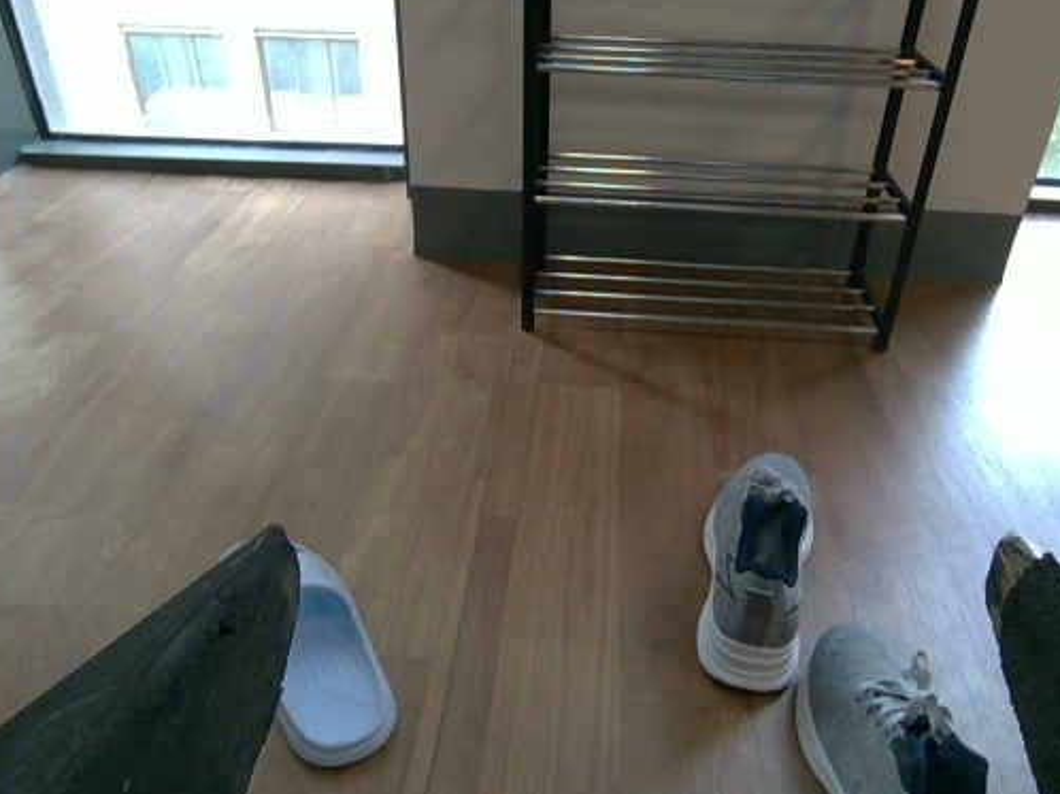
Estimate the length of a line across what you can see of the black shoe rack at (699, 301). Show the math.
Real size: about 51.9 cm
Edge pixels: (525, 100), (951, 103)
Size in pixels = sqrt((951 - 525)^2 + (103 - 100)^2) = 426 px
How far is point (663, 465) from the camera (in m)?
0.910
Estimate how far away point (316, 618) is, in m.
0.682
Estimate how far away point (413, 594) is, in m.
0.751
